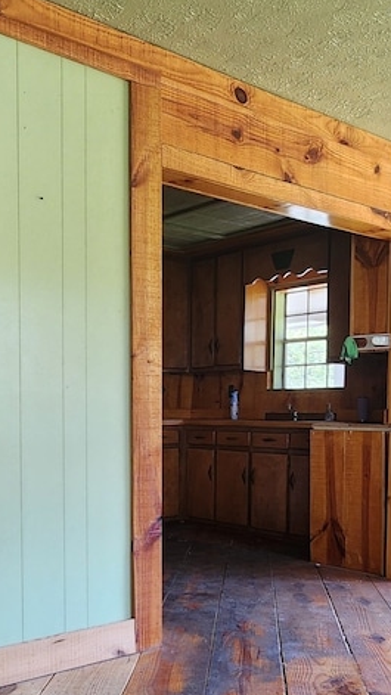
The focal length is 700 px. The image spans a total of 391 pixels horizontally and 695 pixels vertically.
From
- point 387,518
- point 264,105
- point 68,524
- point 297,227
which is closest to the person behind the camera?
point 68,524

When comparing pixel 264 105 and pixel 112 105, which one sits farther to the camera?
pixel 264 105

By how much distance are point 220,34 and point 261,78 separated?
43cm

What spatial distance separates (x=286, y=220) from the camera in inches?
228

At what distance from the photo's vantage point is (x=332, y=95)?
11.1 ft

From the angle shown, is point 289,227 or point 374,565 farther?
point 289,227

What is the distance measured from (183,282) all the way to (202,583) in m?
3.51

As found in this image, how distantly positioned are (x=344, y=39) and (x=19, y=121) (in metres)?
1.26

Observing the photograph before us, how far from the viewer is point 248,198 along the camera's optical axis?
334cm

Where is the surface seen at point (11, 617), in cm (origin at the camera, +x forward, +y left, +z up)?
(230, 64, -94)

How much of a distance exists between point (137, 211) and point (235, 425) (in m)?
3.33

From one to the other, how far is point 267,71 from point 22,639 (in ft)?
8.10

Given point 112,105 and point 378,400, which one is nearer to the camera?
point 112,105

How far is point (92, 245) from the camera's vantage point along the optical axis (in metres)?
2.69

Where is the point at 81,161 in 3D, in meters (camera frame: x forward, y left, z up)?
(2.69, 0.42, 0.65)

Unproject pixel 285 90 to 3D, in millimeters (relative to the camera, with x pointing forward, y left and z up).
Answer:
(3342, -393, 1101)

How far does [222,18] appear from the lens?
270 centimetres

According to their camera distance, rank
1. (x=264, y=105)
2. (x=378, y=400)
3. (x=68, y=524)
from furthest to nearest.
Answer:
(x=378, y=400) → (x=264, y=105) → (x=68, y=524)

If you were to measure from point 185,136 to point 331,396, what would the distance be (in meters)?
2.90

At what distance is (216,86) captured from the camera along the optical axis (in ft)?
10.3

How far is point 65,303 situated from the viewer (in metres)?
2.59

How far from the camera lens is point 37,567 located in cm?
238

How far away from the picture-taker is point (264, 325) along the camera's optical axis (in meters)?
6.20
